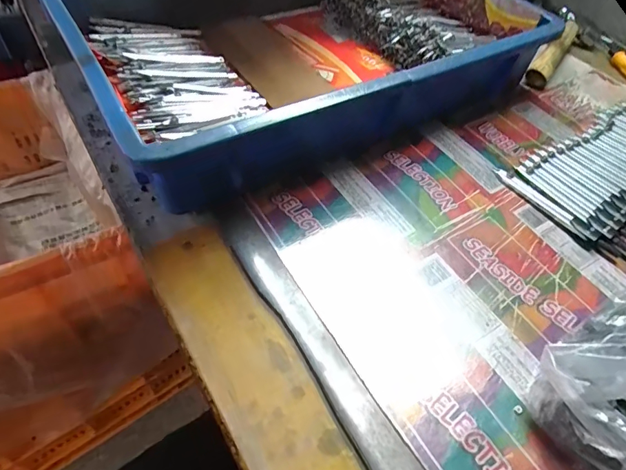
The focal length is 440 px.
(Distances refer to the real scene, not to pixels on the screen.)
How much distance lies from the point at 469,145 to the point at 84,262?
41.9cm

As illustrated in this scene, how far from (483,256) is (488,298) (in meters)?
0.037

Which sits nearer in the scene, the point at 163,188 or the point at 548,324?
the point at 548,324

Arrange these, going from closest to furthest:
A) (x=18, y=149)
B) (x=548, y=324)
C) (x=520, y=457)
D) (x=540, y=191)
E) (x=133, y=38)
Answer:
(x=520, y=457) → (x=548, y=324) → (x=540, y=191) → (x=133, y=38) → (x=18, y=149)

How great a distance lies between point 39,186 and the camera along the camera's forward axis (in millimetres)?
723

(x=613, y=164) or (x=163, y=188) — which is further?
(x=613, y=164)

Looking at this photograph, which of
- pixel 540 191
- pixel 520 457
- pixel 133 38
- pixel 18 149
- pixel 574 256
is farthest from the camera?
pixel 18 149

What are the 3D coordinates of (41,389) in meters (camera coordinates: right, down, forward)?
(-0.325, 0.185, 0.547)

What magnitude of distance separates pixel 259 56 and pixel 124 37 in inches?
5.37

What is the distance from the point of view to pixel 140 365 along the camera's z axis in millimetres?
602

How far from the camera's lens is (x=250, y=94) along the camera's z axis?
1.350 ft

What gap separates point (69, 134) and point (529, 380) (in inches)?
25.54

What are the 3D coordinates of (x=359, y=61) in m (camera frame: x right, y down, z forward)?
(0.051, -0.192, 0.478)

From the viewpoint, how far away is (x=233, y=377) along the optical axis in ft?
0.871

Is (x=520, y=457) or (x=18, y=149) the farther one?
(x=18, y=149)

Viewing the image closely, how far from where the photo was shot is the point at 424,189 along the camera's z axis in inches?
14.58

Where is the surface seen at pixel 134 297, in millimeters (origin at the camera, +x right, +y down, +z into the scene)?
(-223, 77, 563)

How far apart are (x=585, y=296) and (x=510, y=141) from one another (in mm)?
168

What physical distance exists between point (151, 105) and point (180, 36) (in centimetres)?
13.4

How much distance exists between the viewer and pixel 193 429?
469 mm

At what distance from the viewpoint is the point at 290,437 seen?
0.245 metres

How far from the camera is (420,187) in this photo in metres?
0.372

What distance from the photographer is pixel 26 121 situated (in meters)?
0.662
